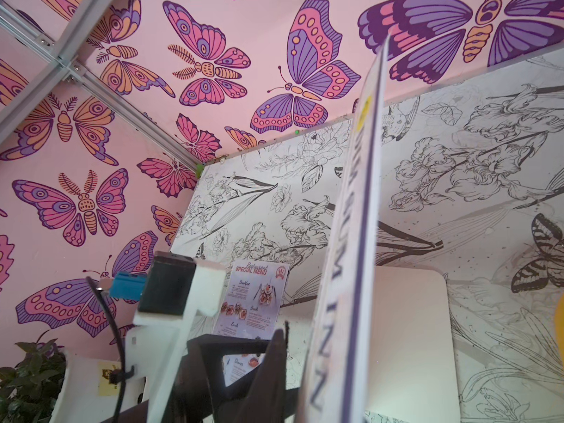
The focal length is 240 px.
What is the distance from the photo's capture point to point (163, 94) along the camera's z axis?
2.080 ft

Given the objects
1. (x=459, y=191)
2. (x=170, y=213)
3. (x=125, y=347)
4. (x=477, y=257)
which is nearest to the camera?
(x=125, y=347)

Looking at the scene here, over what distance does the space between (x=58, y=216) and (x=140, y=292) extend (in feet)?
1.968

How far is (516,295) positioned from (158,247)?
80.1 cm

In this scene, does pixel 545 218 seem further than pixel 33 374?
No

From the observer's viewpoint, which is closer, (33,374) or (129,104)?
(33,374)

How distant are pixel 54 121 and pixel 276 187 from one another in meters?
0.535

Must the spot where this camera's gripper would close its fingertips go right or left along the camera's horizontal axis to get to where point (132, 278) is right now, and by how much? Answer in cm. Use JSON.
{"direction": "left", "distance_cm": 9.6}

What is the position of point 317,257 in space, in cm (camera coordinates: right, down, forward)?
(6.1, 7.1, 39.8)

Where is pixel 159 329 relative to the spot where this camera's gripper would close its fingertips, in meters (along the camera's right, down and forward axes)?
(-0.080, 0.017, 0.054)

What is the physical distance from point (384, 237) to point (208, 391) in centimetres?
28.4

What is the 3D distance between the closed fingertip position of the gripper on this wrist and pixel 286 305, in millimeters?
311

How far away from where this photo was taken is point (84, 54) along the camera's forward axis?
582 mm

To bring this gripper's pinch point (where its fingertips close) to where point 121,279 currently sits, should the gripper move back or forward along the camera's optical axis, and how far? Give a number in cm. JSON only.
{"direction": "forward", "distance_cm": 5.1}

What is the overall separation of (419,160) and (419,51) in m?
0.190

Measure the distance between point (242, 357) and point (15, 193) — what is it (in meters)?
0.563

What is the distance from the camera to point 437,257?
295 mm

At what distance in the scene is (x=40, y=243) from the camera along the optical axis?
21.58 inches

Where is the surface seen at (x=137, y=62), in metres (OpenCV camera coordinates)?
(-0.333, -0.323, 0.569)

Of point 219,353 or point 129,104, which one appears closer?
point 219,353

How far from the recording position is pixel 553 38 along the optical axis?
1.101 ft

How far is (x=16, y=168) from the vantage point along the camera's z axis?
52.9cm

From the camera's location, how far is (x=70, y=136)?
603 millimetres

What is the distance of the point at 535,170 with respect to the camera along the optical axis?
272mm

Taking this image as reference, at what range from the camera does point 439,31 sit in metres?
0.368

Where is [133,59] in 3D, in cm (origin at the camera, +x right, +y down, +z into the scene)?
(-33.8, -32.7, 56.4)

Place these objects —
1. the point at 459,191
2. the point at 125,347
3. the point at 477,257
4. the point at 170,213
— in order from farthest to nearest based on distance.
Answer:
the point at 170,213 > the point at 459,191 > the point at 477,257 > the point at 125,347
